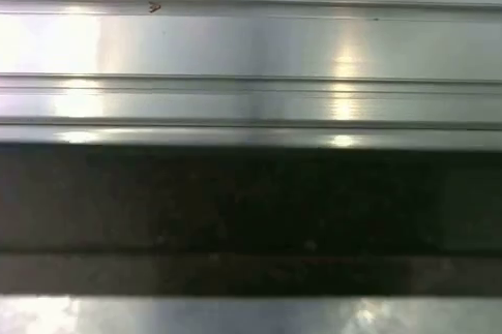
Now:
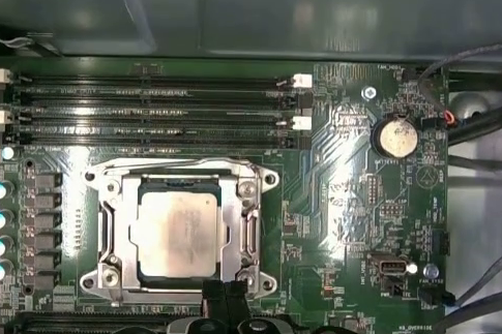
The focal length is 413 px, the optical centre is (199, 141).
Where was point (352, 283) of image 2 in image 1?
out of view
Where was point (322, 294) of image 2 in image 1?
out of view
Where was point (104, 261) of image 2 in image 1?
out of view
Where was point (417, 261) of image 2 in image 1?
out of view
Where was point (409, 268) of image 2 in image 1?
out of view
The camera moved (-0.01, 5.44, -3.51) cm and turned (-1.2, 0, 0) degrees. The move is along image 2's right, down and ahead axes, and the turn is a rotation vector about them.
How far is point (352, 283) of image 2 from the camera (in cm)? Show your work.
Match in image 1: out of view, so can't triangulate
Depth ~ 21.7 cm
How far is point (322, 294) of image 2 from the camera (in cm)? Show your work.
Match in image 1: out of view, so can't triangulate
Depth ~ 21.6 cm
